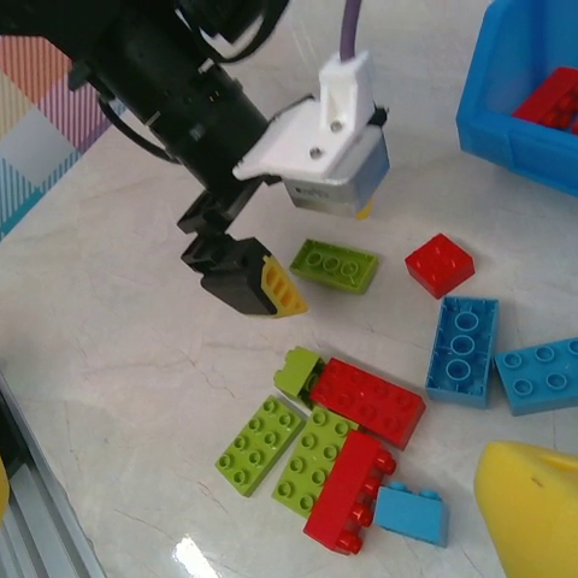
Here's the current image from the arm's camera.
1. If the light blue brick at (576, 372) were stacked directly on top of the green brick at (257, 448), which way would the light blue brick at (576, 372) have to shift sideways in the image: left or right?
left
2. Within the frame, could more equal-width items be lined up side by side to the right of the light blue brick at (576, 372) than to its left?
no
